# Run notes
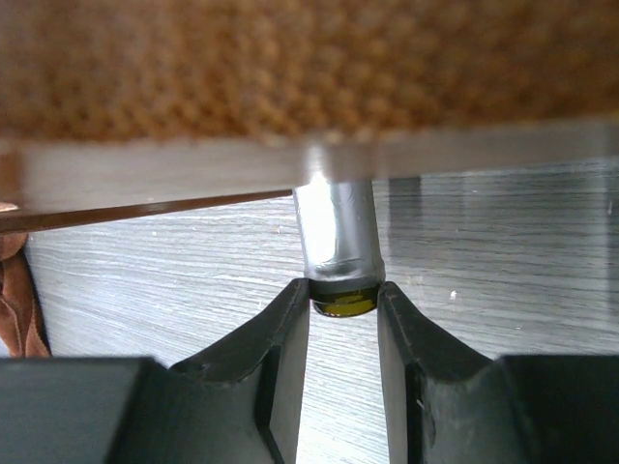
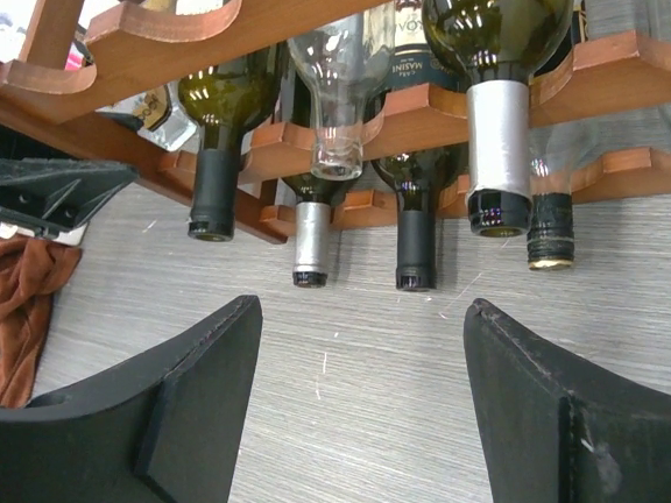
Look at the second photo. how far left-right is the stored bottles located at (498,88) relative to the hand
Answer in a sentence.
To be in line with the stored bottles located at (498,88), the fingertips should slide 0.061 metres to the right.

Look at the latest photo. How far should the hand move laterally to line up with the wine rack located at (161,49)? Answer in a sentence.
The off-center distance of the wine rack located at (161,49) from the gripper centerline is 0.092 metres to the left.

